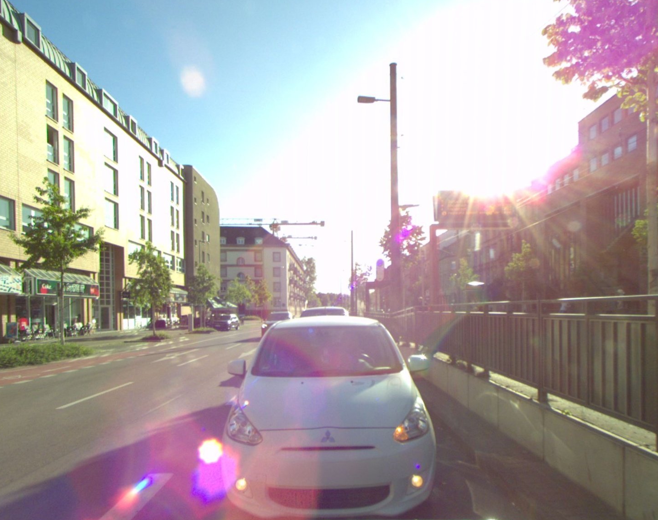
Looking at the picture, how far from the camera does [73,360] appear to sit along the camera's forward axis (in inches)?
656

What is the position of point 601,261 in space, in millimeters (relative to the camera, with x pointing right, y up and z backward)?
(28384, -305, -43674)

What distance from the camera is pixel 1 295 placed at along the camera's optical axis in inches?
894

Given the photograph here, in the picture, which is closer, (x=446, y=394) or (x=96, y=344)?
(x=446, y=394)

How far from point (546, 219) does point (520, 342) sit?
54.9m

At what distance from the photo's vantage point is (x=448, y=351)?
22.4ft

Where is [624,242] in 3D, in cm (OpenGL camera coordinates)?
(2913, 157, -4172)

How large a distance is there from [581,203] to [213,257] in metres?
46.9

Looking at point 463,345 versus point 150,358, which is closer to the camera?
point 463,345

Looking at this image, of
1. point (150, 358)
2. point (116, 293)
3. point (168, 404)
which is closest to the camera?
point (168, 404)

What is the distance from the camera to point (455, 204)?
871cm

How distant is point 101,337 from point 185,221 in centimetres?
2560

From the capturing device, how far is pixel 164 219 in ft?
147

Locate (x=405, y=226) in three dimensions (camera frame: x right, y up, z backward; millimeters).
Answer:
(3271, 1360, -18107)

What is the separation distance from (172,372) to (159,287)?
16.4 metres

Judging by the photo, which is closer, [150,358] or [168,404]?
[168,404]

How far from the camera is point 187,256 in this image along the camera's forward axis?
5141 cm

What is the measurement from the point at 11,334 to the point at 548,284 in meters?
50.2

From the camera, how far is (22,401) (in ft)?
27.4

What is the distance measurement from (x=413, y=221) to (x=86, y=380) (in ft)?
44.4

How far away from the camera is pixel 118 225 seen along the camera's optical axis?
1385 inches

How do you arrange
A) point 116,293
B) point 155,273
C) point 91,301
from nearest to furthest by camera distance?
point 155,273 → point 91,301 → point 116,293

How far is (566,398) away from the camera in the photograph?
3304mm
